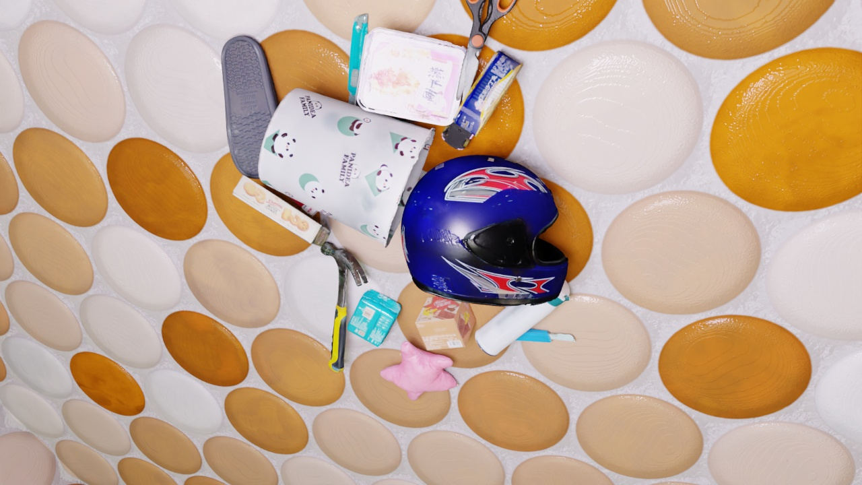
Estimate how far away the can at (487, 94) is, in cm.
101.4
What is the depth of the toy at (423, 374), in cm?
145.9
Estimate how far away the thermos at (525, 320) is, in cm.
126.4
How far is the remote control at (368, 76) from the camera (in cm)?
110.8
